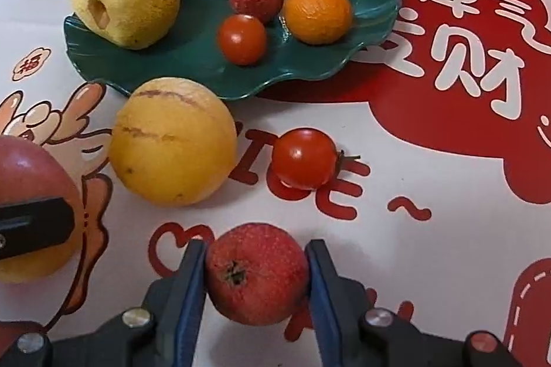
With y pointing up, when moving the mouse from the small red hawthorn-like fruit at (257, 274) to the cherry tomato at (304, 159), is the vertical offset positive or negative?
Options: negative | positive
positive
Suppose the lens is sharp at the distance of the small red hawthorn-like fruit at (257, 274). Is the cherry tomato at (304, 159) blurry from being behind the focus or in front of the focus?
Options: behind the focus | in front of the focus
behind the focus
If this photo were flipped upside down, would the cherry tomato at (304, 159) appear below the small red hawthorn-like fruit at (257, 274)?
Options: no | yes
yes
In a depth map where nearer surfaces are rendered brighter, which of the small red hawthorn-like fruit at (257, 274) or the cherry tomato at (304, 159) would appear brighter?
Options: the cherry tomato | the small red hawthorn-like fruit
the small red hawthorn-like fruit
